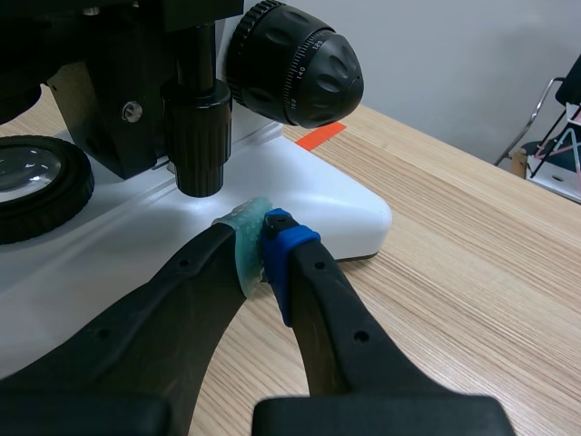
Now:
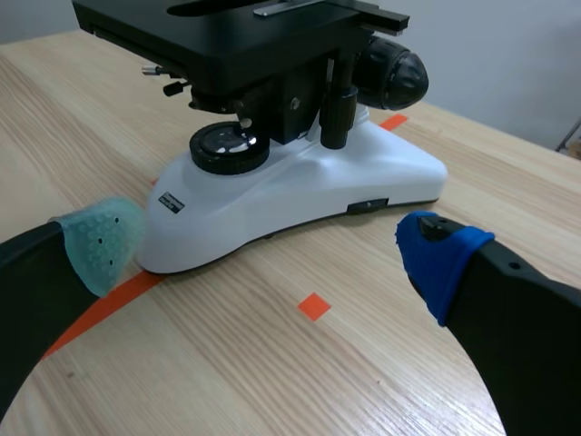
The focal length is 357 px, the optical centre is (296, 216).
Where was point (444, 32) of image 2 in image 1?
[391, 28]
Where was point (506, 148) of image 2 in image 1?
[463, 172]
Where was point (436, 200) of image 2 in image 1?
[374, 254]
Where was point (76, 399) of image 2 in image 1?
out of view
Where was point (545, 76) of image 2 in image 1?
[489, 82]
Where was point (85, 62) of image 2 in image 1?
out of view
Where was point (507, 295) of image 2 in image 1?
on the gripper
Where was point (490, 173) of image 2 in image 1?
[445, 207]
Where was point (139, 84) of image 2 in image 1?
out of view
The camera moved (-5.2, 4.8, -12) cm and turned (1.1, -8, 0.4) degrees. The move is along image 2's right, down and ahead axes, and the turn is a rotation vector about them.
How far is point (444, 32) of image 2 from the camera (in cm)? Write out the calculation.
In image 1: (391, 28)
Lens distortion: small
Corrected for the turn = (391, 28) rotated by (-1.1, 8, -0.4) degrees = (444, 27)
Shift in y = 27 - 32 = -5 px, too small to triangulate
Depth ≈ 121.8 cm
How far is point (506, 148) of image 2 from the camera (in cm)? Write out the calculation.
In image 1: (463, 172)
Lens distortion: small
Corrected for the turn = (463, 172) rotated by (-1.1, 8, -0.4) degrees = (528, 174)
Shift in y = 174 - 148 = 26 px
Pixels from centre = 174 - 216 = -42 px
Depth = (focal length * move down - pixels from centre * move ahead) / shift = (357 * 4.8 - (-42) * (-12)) / 26 = (1713.6 - 504) / 26 = 1209.6 / 26 = 46.5 cm
